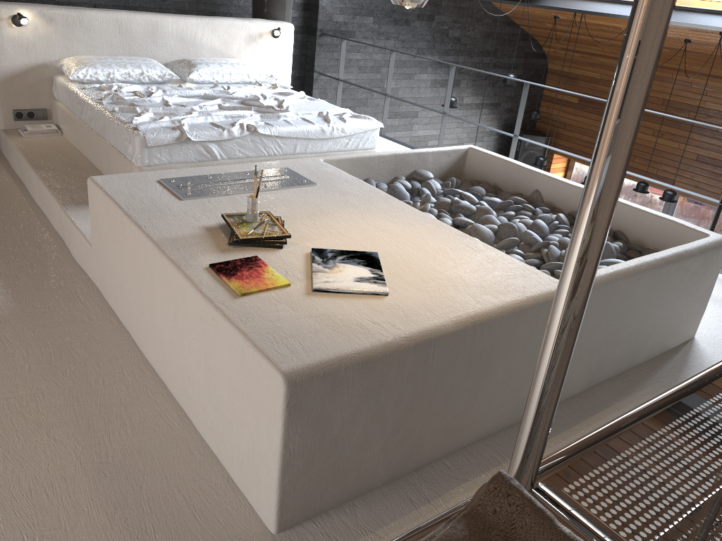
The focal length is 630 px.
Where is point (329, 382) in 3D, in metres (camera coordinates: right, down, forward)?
(-0.09, 0.32, 1.76)

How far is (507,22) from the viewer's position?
949 cm

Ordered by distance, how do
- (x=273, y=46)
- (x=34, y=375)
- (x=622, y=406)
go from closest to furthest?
(x=34, y=375)
(x=622, y=406)
(x=273, y=46)

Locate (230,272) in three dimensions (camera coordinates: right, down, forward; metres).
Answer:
(-0.45, 0.01, 2.16)

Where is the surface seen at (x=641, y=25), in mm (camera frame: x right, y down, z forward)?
(163, -142, 363)

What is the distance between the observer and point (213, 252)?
2.32 meters

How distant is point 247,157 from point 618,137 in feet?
12.5

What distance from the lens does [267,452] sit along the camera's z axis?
1.81 meters

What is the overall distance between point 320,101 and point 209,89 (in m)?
0.87

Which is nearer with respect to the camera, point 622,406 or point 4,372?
point 4,372

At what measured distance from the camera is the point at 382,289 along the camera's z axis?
7.09ft

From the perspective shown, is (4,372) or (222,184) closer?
(4,372)

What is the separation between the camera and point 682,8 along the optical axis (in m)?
6.56

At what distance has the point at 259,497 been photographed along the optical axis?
1.93 meters

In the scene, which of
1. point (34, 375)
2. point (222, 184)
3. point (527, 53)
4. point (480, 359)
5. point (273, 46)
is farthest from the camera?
point (527, 53)

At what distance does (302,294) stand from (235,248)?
1.40 ft

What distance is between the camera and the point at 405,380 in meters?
1.96

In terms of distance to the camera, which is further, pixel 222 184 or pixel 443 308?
pixel 222 184

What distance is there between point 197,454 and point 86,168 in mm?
2768

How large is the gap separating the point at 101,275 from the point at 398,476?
5.87ft

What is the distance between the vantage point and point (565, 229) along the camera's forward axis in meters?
3.45

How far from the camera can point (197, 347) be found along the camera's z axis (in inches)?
83.7

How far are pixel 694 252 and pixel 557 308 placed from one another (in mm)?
2874
